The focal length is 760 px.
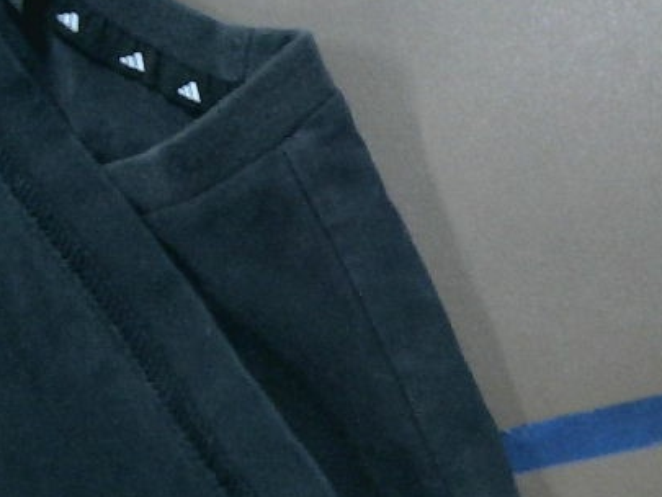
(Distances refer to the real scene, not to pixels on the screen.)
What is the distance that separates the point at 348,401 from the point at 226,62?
8.7 centimetres

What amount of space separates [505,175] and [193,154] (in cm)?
7.4

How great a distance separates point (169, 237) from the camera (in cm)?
18.8

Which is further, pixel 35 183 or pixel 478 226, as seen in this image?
pixel 35 183

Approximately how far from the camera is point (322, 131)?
0.18 m

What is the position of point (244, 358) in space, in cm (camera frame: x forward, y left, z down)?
(18.2, 2.0, 2.6)

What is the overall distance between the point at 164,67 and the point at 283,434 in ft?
0.31

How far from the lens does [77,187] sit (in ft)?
0.64

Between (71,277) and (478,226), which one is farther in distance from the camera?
(71,277)

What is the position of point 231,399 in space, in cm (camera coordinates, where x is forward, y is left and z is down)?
(18.0, 2.3, 3.5)

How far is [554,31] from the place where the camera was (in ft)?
0.56

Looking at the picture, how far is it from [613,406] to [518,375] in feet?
0.07

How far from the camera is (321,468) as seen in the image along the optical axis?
17.4 cm

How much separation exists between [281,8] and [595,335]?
10.9cm

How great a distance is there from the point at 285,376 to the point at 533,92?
88mm

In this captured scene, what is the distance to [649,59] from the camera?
165 mm

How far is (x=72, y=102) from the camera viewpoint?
0.20 meters

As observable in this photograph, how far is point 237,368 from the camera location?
0.18 metres

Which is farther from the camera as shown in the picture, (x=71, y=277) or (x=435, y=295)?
(x=71, y=277)

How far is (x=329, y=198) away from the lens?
176 mm

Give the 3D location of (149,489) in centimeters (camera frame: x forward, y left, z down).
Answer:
(18.4, 4.3, 5.7)
